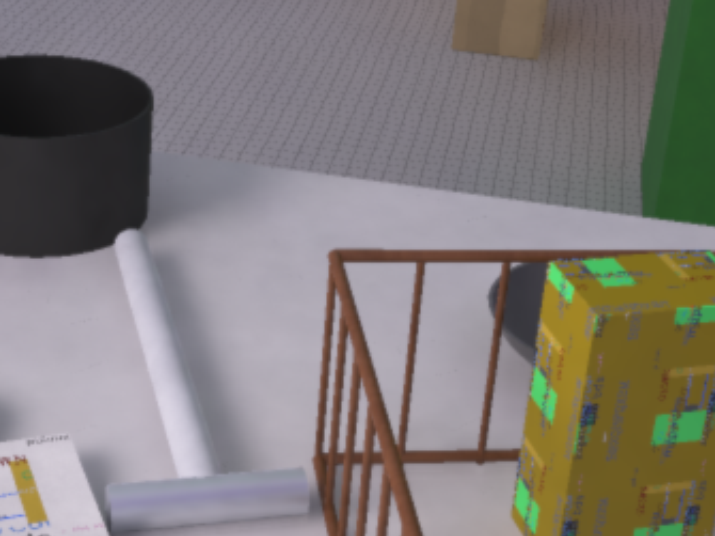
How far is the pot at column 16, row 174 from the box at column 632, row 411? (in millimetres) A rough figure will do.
505 millimetres.
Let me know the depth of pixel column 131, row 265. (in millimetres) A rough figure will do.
1098 millimetres.
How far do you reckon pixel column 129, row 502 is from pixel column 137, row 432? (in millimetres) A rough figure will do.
106 millimetres.
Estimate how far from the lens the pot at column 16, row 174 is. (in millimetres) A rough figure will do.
1113 millimetres.
